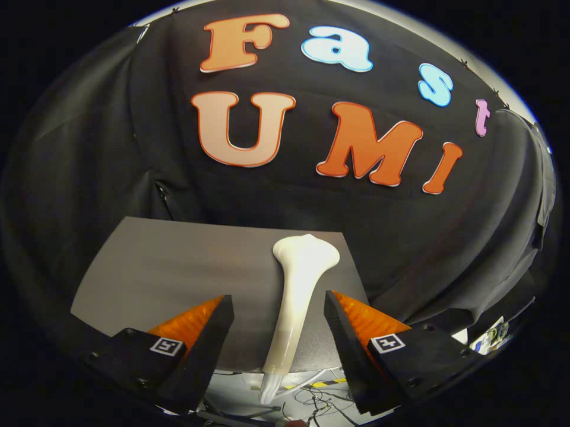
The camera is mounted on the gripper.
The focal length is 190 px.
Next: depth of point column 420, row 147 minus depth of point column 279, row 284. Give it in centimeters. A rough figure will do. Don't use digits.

twenty-nine centimetres

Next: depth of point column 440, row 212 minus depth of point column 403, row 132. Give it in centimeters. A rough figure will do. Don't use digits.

nineteen centimetres

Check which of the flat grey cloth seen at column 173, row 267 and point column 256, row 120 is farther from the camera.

point column 256, row 120

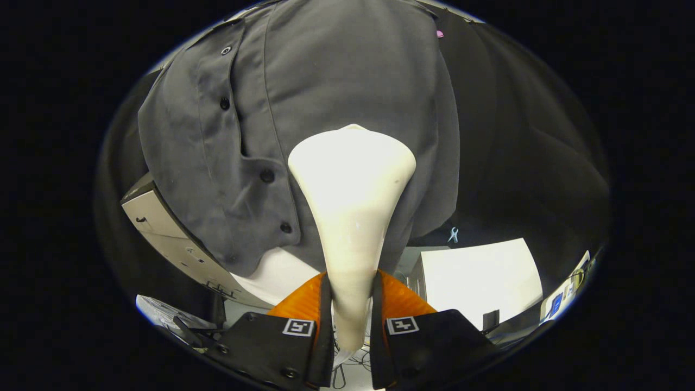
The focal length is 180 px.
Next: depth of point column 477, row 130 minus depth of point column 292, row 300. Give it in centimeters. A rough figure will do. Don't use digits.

sixty centimetres

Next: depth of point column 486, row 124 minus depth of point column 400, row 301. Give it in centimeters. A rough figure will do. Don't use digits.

fifty-six centimetres

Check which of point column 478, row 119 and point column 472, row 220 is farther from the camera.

point column 472, row 220

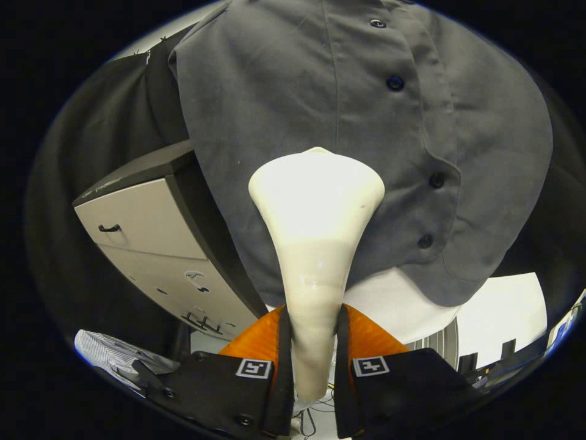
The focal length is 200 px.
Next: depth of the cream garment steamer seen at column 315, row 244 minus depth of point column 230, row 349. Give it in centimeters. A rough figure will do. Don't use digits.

five centimetres

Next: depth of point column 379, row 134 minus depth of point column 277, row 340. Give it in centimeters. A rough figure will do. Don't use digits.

five centimetres

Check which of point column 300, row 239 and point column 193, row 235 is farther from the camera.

point column 193, row 235

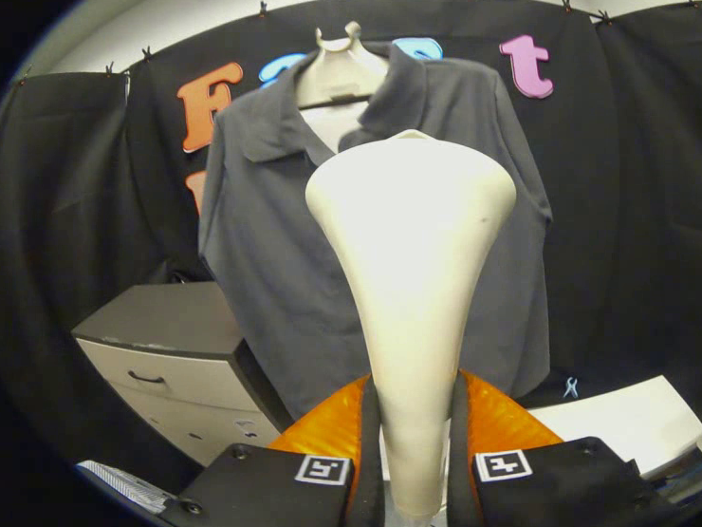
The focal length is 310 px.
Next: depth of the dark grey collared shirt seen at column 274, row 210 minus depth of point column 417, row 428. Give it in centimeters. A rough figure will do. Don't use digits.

twenty-seven centimetres

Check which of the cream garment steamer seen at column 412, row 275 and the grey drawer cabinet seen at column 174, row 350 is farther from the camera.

the grey drawer cabinet

